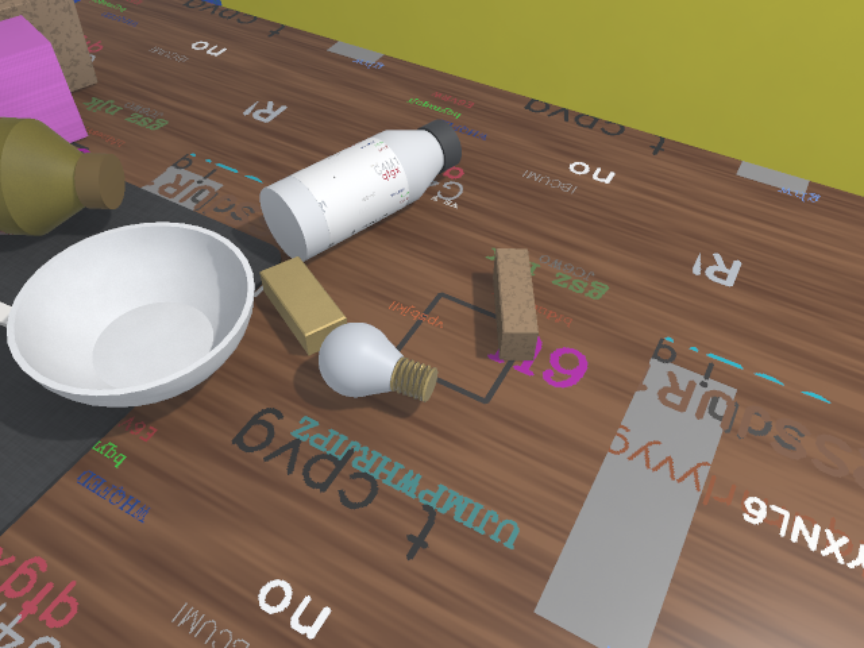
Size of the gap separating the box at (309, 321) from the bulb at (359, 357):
0.4 inches
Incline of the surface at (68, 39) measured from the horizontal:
78°
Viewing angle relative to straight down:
42°
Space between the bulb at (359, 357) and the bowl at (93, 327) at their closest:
1.4 inches
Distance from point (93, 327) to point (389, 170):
6.8 inches
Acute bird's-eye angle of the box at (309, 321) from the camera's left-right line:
57°
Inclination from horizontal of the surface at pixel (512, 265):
0°
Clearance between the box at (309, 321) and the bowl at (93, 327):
0.6 inches
